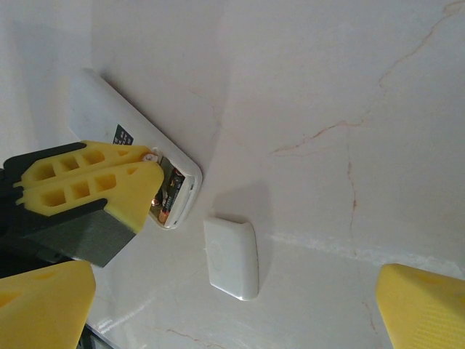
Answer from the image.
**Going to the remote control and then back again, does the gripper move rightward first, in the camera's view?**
no

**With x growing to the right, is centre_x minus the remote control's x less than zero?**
no

